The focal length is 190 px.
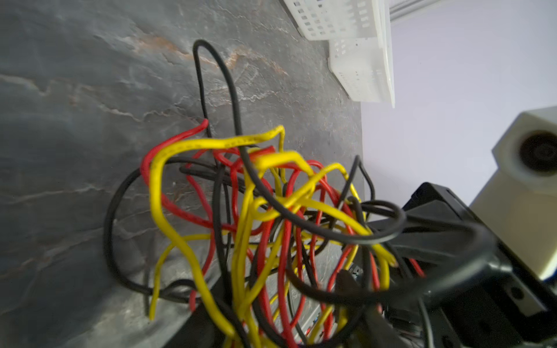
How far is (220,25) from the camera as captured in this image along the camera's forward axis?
0.528ft

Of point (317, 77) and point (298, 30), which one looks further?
point (317, 77)

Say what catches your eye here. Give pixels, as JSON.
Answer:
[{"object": "cables", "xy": [271, 211]}]

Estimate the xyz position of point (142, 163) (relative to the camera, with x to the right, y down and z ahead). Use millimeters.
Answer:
(-76, -4, 105)

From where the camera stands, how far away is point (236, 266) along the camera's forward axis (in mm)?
73

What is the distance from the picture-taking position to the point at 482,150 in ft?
1.843

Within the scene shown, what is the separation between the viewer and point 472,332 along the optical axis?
119 millimetres

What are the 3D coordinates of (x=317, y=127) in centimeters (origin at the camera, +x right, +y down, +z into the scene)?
(5.9, -6.9, 32.9)

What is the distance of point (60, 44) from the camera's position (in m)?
0.084

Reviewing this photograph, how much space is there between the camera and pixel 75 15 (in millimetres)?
89

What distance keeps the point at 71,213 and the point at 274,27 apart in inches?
9.64

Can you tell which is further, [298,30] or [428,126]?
[428,126]

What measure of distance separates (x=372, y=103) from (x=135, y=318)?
794mm

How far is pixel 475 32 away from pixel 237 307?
89.3cm

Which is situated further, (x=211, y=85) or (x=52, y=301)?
(x=211, y=85)

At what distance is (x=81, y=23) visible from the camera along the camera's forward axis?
90 mm

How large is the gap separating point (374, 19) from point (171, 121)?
8.96 inches

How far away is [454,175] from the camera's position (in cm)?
58.9
